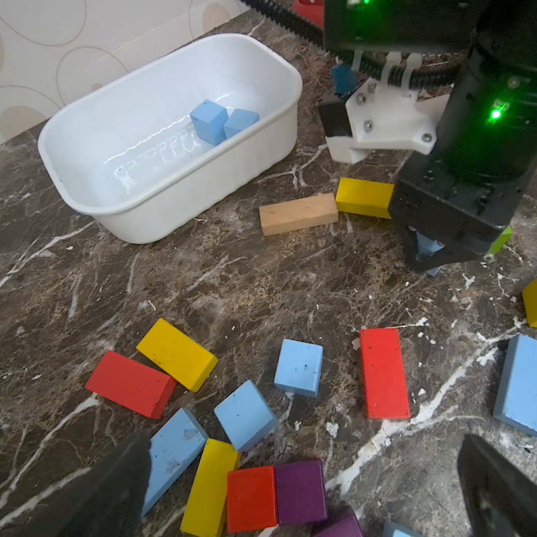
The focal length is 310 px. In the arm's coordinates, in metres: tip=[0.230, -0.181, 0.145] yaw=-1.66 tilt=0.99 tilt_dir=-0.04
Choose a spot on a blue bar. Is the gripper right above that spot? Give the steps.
Blue bar: pixel (171, 448)
Spot straight below the gripper: (319, 457)
Gap right in the picture ≈ -0.101 m
Gap up in the picture ≈ 0.006 m
Picture right, in the arm's axes = (cos(yaw), sin(yaw)) = (cos(-1.66), sin(-1.66)) = (-0.089, -0.996)
Picture up, in the arm's axes = (-sin(yaw), cos(yaw)) = (0.996, -0.089)
Move = gap right × picture right + gap up × picture up = -0.101 × (-0.089, -0.996) + 0.006 × (0.996, -0.089) = (0.015, 0.100) m
New position = tip + move = (0.230, -0.181) + (0.015, 0.100) = (0.245, -0.081) m
Length of the move = √(0.015² + 0.100²) = 0.101 m
Lined up (within 0.02 m)? 0.101 ≥ 0.02, so no
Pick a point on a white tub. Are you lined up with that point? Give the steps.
White tub: pixel (134, 147)
Spot straight below the gripper: (319, 457)
Gap right in the picture ≈ -0.212 m
Gap up in the picture ≈ 0.301 m
Picture right, in the arm's axes = (cos(yaw), sin(yaw)) = (cos(-1.66), sin(-1.66)) = (-0.089, -0.996)
Picture up, in the arm's axes = (-sin(yaw), cos(yaw)) = (0.996, -0.089)
Move = gap right × picture right + gap up × picture up = -0.212 × (-0.089, -0.996) + 0.301 × (0.996, -0.089) = (0.319, 0.184) m
New position = tip + move = (0.230, -0.181) + (0.319, 0.184) = (0.549, 0.003) m
Length of the move = √(0.319² + 0.184²) = 0.368 m
Lined up (within 0.02 m)? 0.368 ≥ 0.02, so no
